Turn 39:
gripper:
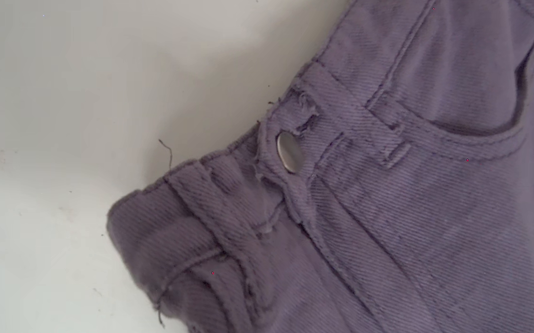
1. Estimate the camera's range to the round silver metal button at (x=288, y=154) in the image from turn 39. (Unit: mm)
143
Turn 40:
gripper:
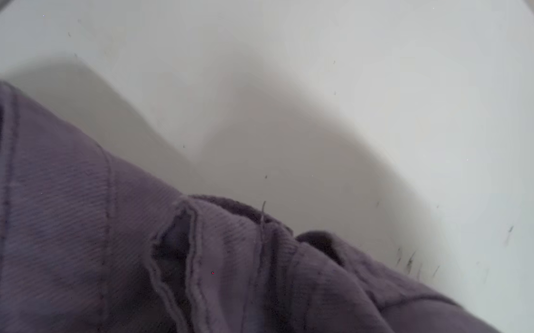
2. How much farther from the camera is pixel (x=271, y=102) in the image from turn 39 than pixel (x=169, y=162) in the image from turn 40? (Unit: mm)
22
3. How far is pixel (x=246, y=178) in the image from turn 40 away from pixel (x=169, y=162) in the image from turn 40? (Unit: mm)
39
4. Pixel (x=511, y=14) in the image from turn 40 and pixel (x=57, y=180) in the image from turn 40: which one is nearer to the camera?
pixel (x=57, y=180) in the image from turn 40
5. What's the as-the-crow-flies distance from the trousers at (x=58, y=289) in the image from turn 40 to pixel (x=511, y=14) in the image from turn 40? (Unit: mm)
331
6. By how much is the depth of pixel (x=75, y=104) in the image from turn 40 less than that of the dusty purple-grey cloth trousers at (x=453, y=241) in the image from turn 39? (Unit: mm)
28
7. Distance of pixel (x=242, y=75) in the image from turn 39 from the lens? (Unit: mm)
163
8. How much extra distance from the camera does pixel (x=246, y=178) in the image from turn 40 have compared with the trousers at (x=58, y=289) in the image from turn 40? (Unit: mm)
74
